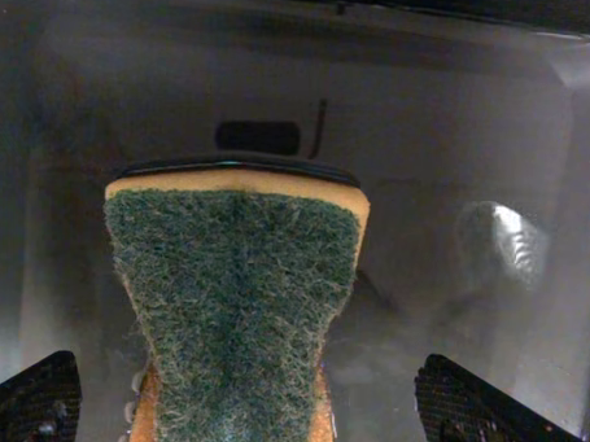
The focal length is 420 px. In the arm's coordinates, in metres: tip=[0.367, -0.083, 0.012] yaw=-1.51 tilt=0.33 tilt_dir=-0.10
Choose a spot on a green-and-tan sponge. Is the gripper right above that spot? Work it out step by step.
Green-and-tan sponge: at (236, 258)
Going straight down, the gripper lands at: (245, 376)
Error right in the picture ≈ -0.002 m
Error up in the picture ≈ 0.029 m
Picture right, in the arm's axes = (cos(yaw), sin(yaw)) = (cos(-1.51), sin(-1.51)) = (0.061, -0.998)
Picture up, in the arm's axes = (-sin(yaw), cos(yaw)) = (0.998, 0.061)
Move = error right · picture right + error up · picture up = -0.002 · (0.061, -0.998) + 0.029 · (0.998, 0.061) = (0.029, 0.004) m
New position = tip + move = (0.367, -0.083) + (0.029, 0.004) = (0.396, -0.079) m
Distance to move = √(0.029² + 0.004²) = 0.029 m
Lined up (within 0.02 m)? 0.029 ≥ 0.02, so no
